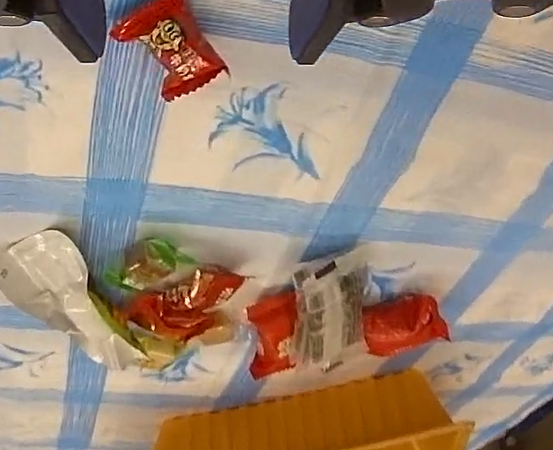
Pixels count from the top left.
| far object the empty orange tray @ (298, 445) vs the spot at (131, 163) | The empty orange tray @ (298, 445). |
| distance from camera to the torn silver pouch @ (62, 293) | 31.0 centimetres. |
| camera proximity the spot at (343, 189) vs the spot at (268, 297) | The spot at (343, 189). |
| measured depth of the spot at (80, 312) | 32.2 centimetres. |
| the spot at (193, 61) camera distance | 21.8 centimetres. |
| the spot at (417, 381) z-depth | 48.4 centimetres. |
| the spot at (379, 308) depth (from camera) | 40.0 centimetres. |
